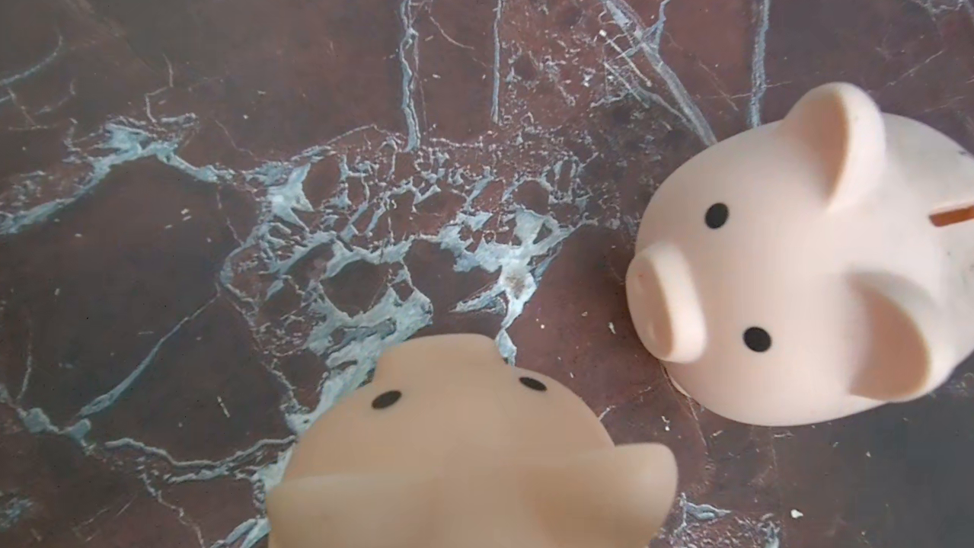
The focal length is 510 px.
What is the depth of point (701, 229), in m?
0.162
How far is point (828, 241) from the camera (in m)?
0.141
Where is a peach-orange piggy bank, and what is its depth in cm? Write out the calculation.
Position in the image: (821, 270)
Edge pixels: (746, 132), (896, 400)
Size in the image = √((896 − 746)² + (400 − 132)²) = 307 px
Actual size ≈ 8.6 cm
Distance from the camera = focal length × actual size ÷ size in the image = 510 × 8.6 ÷ 307 = 14.3 cm
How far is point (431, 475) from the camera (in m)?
0.103
